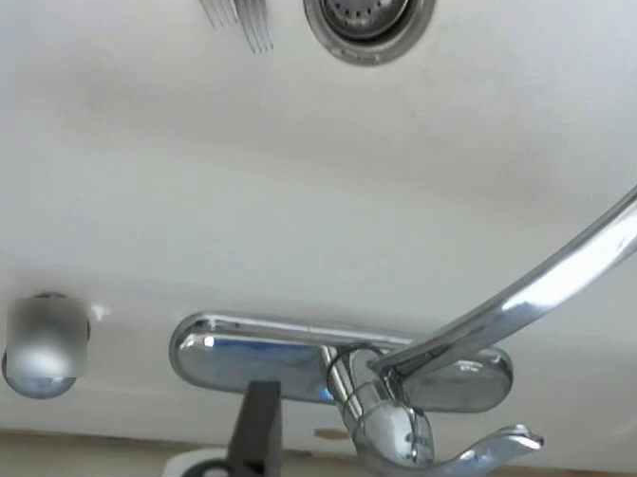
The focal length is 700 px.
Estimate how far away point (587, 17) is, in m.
0.614
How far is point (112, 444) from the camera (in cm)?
49.4
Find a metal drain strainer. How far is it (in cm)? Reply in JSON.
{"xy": [361, 10], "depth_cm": 59.1}
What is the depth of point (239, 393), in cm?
48.3
